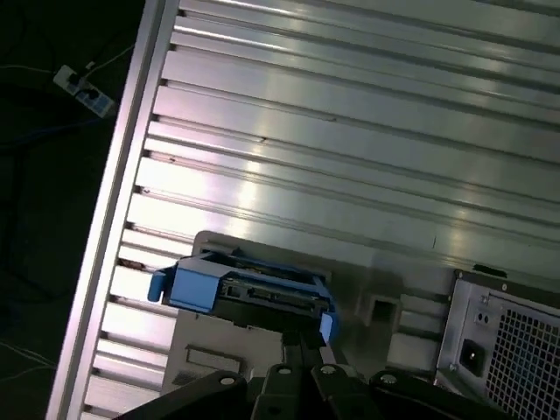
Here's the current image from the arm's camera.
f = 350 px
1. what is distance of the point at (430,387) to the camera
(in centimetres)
Depth: 10.4 cm.
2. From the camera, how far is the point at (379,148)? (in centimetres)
The depth is 36.6 cm.
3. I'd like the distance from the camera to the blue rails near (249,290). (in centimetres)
Close to 21.0 cm.
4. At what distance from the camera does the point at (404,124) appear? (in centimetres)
Approximately 36.6 cm.
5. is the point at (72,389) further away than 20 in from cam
no
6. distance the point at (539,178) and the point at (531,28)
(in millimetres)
~158 mm
